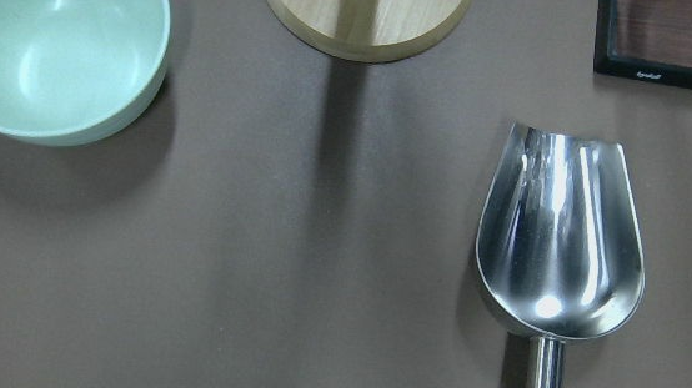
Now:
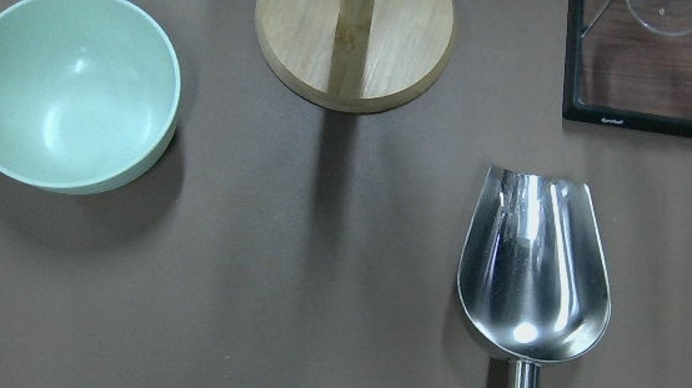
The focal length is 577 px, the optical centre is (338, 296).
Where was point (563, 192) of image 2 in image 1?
[594, 154]
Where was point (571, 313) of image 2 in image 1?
[600, 286]
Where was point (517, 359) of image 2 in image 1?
[540, 336]
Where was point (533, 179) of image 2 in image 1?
[560, 139]
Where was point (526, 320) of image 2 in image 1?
[549, 293]
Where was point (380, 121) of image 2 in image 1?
[392, 72]
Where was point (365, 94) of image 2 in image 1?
[376, 40]
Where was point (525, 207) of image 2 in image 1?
[550, 171]
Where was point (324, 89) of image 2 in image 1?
[330, 34]
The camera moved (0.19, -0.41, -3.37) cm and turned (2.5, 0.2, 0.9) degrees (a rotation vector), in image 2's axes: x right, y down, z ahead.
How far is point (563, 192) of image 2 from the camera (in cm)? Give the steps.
Match in image 1: (594, 154)
Lens distortion: small
Corrected for the turn = (594, 154) rotated by (-2.5, -0.2, -0.9) degrees = (587, 177)
Parallax in x = 587 - 563 = 24 px
Pixels from centre = 587 - 338 = 249 px
Depth = (focal length · move right - pixels from centre · move ahead) / parallax = (577 · 0.19 - 249 · (-3.37)) / 24 = (109.63 - (-839.13)) / 24 = 948.76 / 24 = 39.5 cm
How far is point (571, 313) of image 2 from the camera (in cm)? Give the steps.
Match in image 1: (600, 286)
Lens distortion: small
Corrected for the turn = (600, 286) rotated by (-2.5, -0.2, -0.9) degrees = (598, 307)
Parallax in x = 598 - 571 = 27 px
Pixels from centre = 598 - 338 = 260 px
Depth = (focal length · move right - pixels from centre · move ahead) / parallax = (577 · 0.19 - 260 · (-3.37)) / 27 = (109.63 - (-876.2)) / 27 = 985.83 / 27 = 36.5 cm
